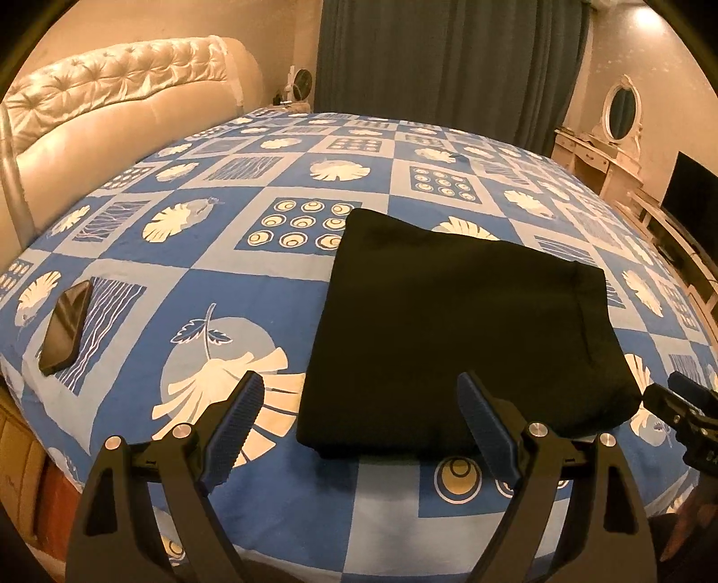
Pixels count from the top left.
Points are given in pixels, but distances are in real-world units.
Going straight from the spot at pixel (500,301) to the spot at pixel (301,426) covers 174 millimetres.
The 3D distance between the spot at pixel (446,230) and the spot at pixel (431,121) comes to 2757 millimetres.
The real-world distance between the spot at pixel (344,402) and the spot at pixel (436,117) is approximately 3068 millimetres.
